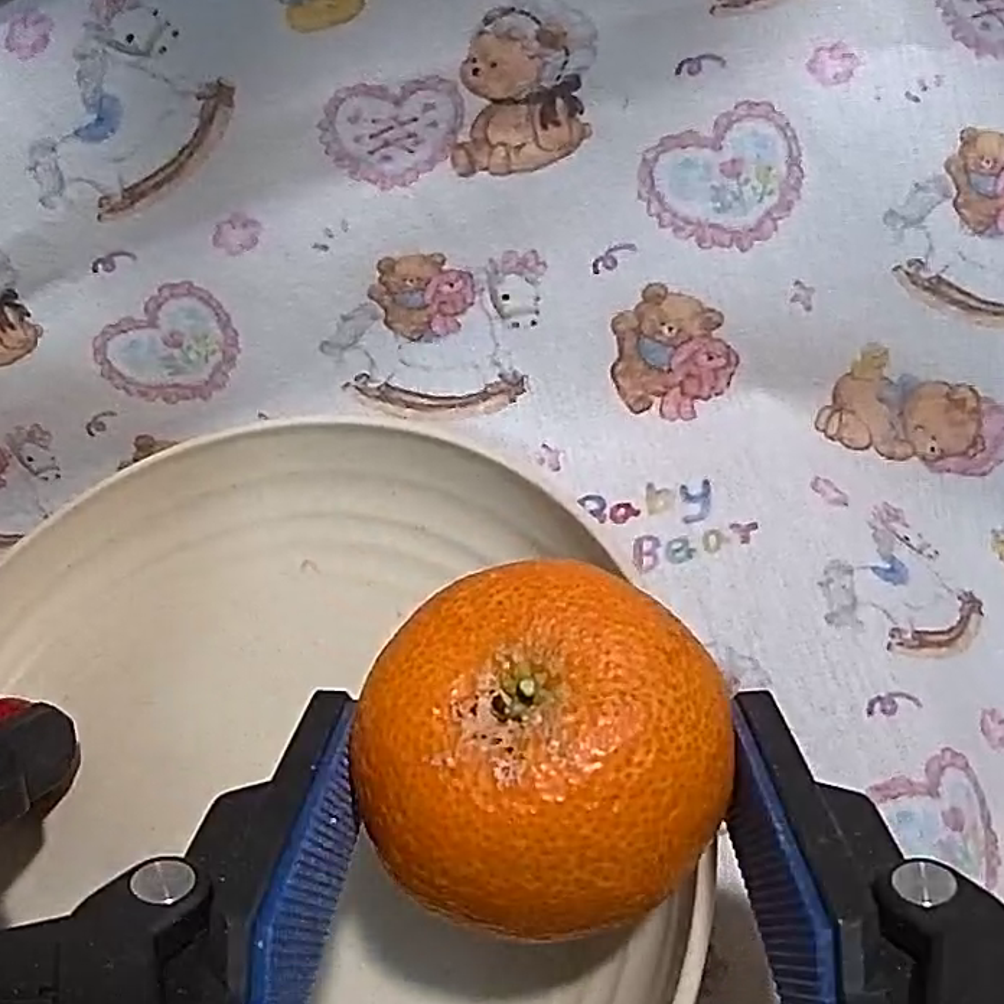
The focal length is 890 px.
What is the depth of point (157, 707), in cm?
18.2
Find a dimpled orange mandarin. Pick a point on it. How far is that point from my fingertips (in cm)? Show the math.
Where the fingertips would meet: at (550, 726), depth ~ 12.9 cm
Dimpled orange mandarin: at (545, 730), depth ~ 10.0 cm
Forward = object depth - fingertip depth = 10.0 - 12.9 = -2.9 cm
Right of the fingertips ~ -0.1 cm
Down from the fingertips ~ -0.8 cm
Distance = sqrt(forward**2 + right**2 + down**2) = sqrt((-2.9)**2 + (-0.1)**2 + (-0.8)**2) = 3.0 cm
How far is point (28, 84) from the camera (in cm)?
13.8
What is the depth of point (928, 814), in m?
0.135
